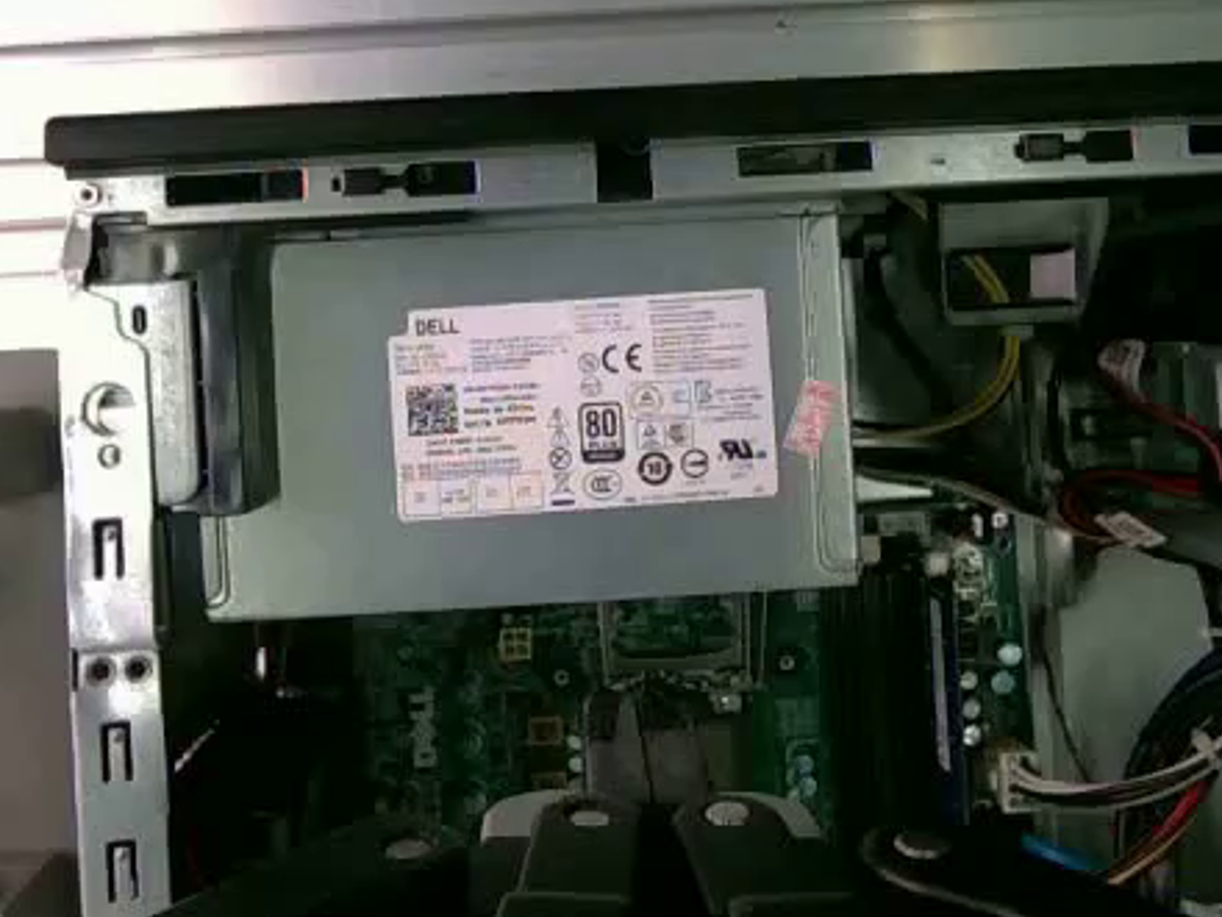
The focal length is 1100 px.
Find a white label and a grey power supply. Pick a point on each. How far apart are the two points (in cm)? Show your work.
White label: at (615, 401), depth ≈ 22.4 cm
Grey power supply: at (540, 409), depth ≈ 22.4 cm
Gap in the image plane ≈ 1.5 cm
Depth gap = 22.4 − 22.4 = 0.0 cm
Straight-line distance = √(gap in the image plane² + depth gap²) = √(1.5² + 0.0²) = 1.5 cm
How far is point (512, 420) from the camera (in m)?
0.22
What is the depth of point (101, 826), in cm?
20.4
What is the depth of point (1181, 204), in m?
0.29
